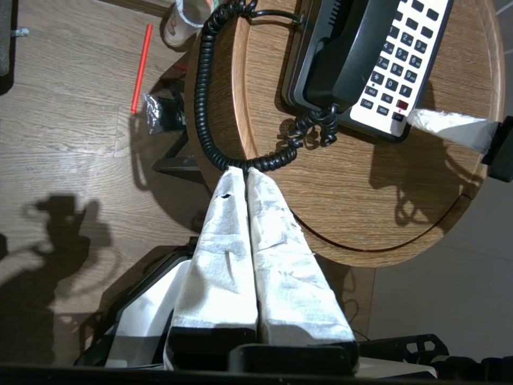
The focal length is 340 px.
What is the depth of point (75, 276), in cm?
84.4
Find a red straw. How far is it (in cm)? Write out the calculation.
Pixel: (141, 70)
Edges: (133, 114), (150, 23)
Apparent span = √((150 − 133)² + (114 − 23)²) = 93 px
Real span ≈ 24.1 cm
Depth = focal length × real span / apparent span = 340 × 24.1 / 93 = 88.1 cm
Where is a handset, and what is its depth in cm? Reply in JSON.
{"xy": [344, 53], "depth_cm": 29.0}
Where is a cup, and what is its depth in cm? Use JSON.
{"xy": [184, 22], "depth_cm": 74.1}
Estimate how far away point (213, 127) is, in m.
0.354
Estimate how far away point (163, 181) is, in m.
0.909
